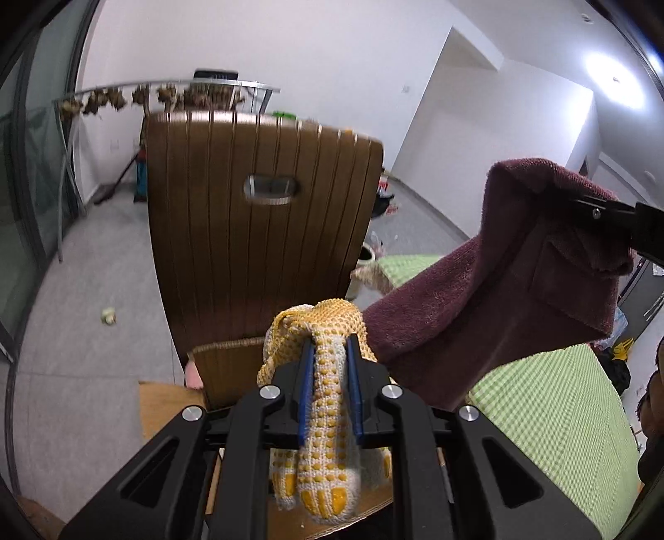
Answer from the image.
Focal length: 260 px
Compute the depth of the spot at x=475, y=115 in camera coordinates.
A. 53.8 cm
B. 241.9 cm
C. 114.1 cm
B
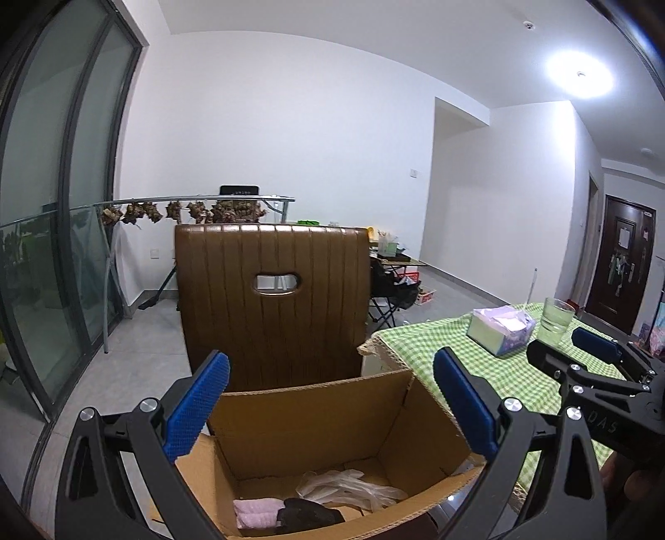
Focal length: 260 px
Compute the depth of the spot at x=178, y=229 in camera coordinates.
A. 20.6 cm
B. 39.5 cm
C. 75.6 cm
B
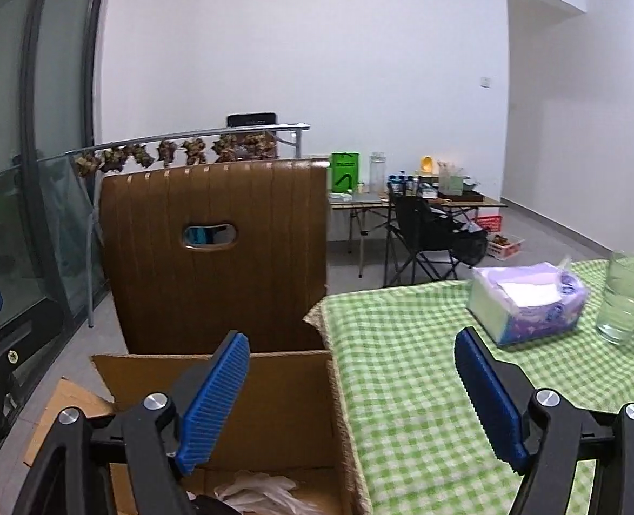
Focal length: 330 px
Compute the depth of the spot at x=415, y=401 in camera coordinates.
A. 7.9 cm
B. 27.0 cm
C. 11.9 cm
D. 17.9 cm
B
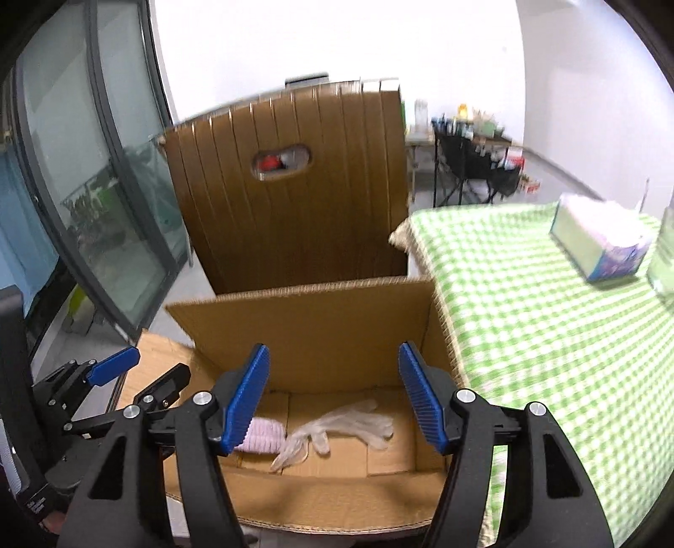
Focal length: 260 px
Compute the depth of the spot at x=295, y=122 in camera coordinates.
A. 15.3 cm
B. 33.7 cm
B
